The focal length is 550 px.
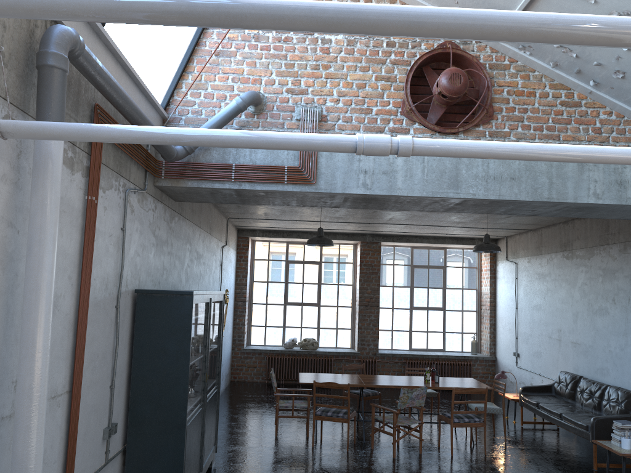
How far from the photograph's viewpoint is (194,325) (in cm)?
563

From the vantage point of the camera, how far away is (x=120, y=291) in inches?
193

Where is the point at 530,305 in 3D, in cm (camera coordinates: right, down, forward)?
(479, 153, 1216)

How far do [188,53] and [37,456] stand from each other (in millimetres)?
4598

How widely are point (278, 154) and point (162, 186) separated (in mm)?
1334

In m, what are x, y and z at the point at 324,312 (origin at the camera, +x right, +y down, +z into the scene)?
(0.24, 2.08, 14.94)

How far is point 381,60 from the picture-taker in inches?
248

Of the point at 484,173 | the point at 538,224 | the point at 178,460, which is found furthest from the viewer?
the point at 538,224

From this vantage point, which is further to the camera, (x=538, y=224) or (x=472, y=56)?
(x=538, y=224)

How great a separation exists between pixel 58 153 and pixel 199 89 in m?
3.39

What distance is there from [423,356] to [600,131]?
8.87 m

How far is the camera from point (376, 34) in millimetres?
1566

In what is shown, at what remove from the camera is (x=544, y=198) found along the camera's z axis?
6.09m

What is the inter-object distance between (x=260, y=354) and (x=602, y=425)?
8.38m

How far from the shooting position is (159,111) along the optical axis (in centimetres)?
589

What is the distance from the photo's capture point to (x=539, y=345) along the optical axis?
38.2 feet

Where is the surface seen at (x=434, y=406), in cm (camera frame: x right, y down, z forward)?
(251, 361, 1158)

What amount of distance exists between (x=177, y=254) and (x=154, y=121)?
2.09m

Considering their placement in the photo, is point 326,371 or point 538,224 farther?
point 326,371

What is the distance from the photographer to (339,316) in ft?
49.0

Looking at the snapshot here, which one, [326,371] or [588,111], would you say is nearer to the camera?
[588,111]

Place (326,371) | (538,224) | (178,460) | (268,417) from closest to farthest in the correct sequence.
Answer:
(178,460), (268,417), (538,224), (326,371)

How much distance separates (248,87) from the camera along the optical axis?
6.21 metres
